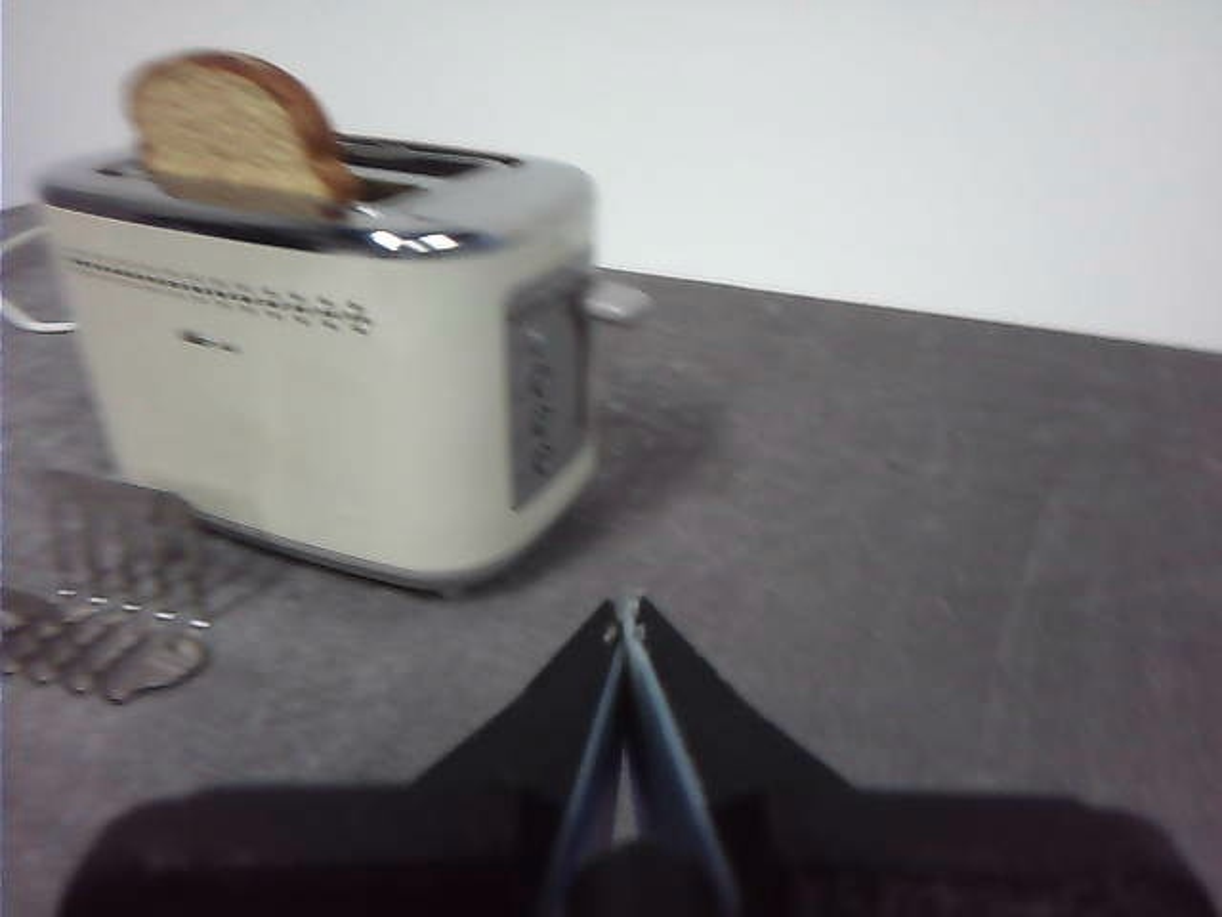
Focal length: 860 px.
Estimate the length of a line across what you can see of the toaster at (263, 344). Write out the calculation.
True span ~ 24.5 cm
Edges: (72, 319), (591, 389)
Span in pixels = sqrt((591 - 72)**2 + (389 - 319)**2) = 524 px
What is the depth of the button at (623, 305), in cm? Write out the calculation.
True span ~ 2.7 cm
Edges: (589, 295), (646, 312)
Span in pixels = sqrt((646 - 589)**2 + (312 - 295)**2) = 59 px
Depth = focal length * true span / span in pixels = 860 * 2.7 / 59 = 39.4 cm
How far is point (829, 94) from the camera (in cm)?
70.1
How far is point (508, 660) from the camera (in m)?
0.38
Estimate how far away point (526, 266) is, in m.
0.36
